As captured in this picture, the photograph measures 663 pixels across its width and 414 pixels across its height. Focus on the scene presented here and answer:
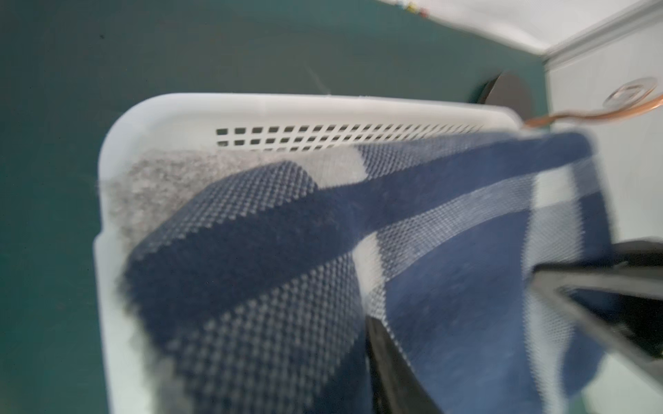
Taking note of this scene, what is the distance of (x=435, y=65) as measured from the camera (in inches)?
13.06

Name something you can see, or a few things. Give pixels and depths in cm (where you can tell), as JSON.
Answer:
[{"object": "blue-and-white checked scarf", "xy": [466, 250], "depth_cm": 12.9}, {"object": "grey fuzzy cloth", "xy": [153, 179]}, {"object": "basket wall", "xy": [323, 136], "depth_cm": 17.5}]

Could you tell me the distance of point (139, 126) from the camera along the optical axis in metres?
0.11

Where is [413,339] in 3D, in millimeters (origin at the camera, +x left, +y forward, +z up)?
(-39, 108, -59)

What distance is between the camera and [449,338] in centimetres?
11.8

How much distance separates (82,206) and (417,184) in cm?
24.1

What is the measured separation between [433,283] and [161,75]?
0.845 feet

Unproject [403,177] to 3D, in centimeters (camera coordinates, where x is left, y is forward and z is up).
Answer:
(-3.8, 12.0, 1.2)

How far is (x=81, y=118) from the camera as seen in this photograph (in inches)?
7.02

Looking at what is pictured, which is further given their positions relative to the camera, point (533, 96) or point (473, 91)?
point (533, 96)

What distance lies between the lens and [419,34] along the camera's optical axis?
1.062 ft

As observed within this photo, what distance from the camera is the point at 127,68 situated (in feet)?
0.63

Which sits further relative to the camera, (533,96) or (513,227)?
(533,96)

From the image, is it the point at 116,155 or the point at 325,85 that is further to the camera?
the point at 325,85

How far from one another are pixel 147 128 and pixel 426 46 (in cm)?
35.7

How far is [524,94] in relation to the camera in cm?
38.7

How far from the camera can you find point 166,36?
203 mm

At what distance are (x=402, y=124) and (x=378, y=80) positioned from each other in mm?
129
